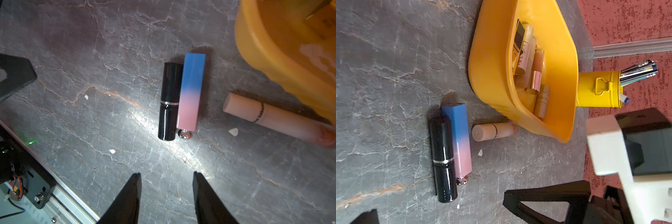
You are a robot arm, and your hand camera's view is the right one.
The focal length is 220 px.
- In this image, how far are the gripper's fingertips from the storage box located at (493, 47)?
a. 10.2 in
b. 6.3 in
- b
